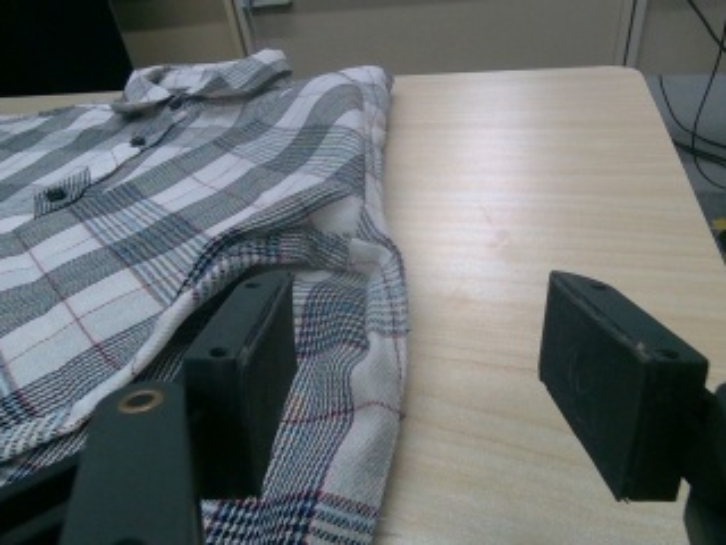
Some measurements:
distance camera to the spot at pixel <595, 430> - 3.2 in
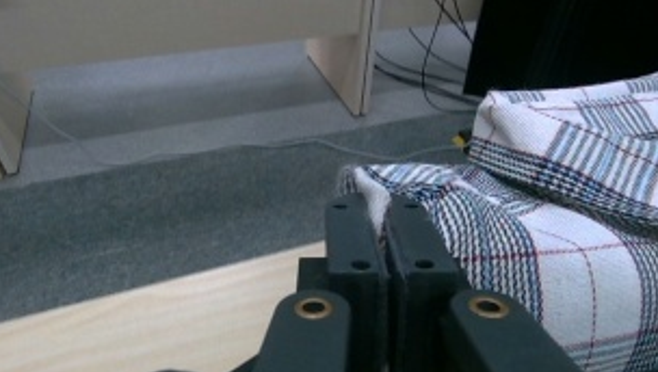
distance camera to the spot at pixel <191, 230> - 51.7 in
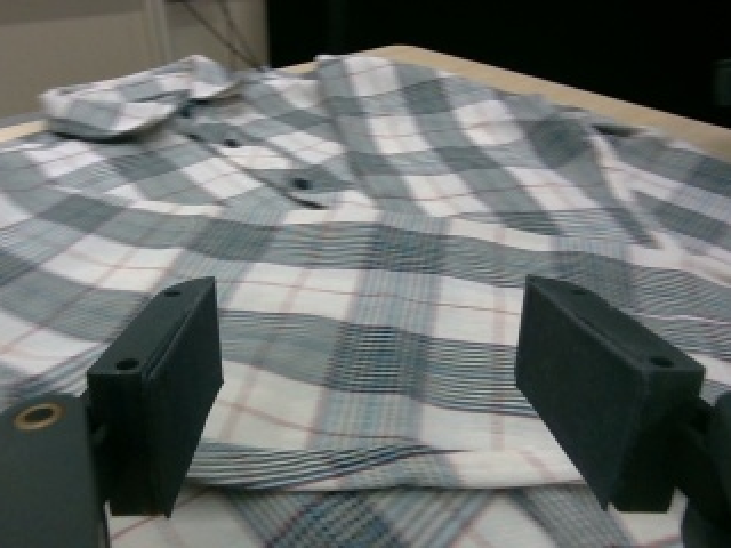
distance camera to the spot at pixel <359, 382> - 7.7 in
